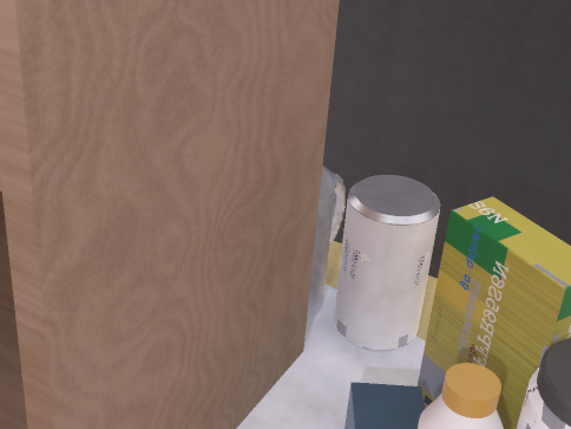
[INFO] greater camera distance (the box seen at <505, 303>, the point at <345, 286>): point at <345, 286>
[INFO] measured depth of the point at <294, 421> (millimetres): 647
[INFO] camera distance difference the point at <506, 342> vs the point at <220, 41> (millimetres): 120
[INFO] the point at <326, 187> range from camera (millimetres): 725
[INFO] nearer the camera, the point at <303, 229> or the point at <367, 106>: point at <303, 229>
